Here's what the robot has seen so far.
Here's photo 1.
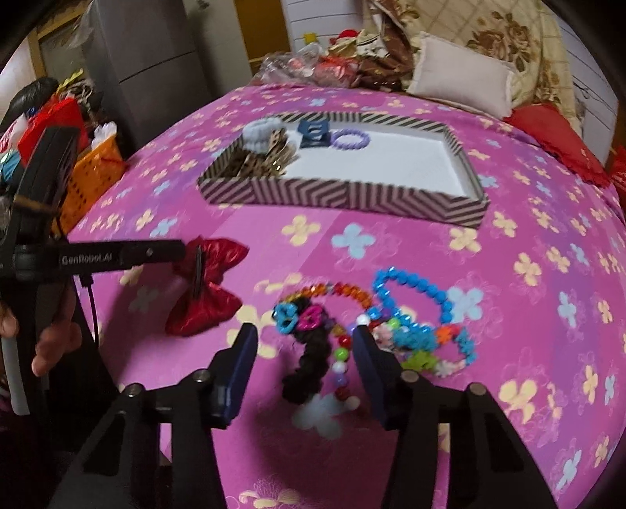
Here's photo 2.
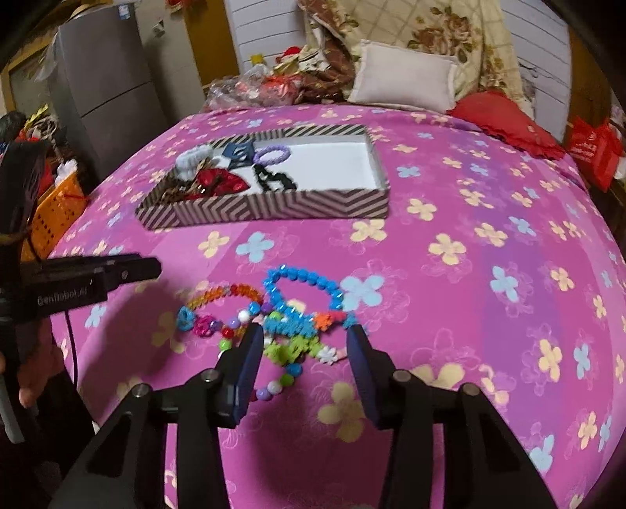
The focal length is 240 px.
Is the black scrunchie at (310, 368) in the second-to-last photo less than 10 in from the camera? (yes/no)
yes
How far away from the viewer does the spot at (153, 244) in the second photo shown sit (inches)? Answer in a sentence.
The distance between the lens and the spot at (153, 244) in the second photo shown is 10.8 in.
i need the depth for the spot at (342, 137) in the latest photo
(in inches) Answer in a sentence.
The spot at (342, 137) in the latest photo has a depth from the camera of 14.8 in.
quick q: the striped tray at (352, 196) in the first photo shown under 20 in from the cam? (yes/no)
yes
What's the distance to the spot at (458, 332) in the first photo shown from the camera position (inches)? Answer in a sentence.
Looking through the camera, the spot at (458, 332) in the first photo shown is about 5.3 in away.
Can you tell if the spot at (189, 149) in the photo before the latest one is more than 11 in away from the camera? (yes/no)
yes
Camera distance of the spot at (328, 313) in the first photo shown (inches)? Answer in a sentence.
The range from the camera to the spot at (328, 313) in the first photo shown is 7.0 in.
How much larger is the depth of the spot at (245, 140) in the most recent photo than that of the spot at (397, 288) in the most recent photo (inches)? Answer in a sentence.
With the spot at (397, 288) in the most recent photo set to zero depth, the spot at (245, 140) in the most recent photo sits at 8.4 in.
